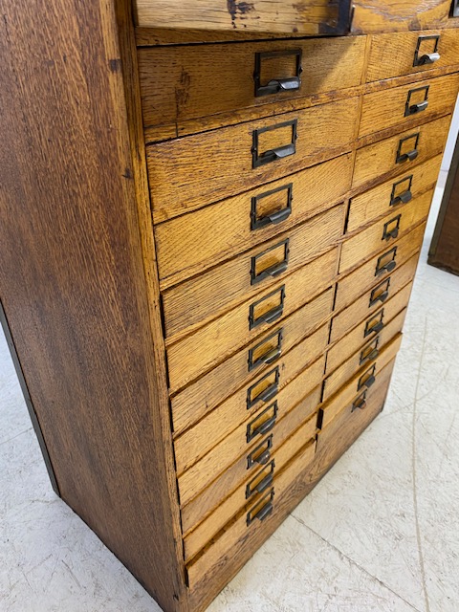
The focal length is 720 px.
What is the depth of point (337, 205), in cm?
114.8
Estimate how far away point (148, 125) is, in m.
0.778
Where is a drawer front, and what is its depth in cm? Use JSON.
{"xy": [240, 77], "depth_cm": 85.3}
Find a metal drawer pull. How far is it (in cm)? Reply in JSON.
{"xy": [277, 81], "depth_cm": 88.5}
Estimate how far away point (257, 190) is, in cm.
95.7
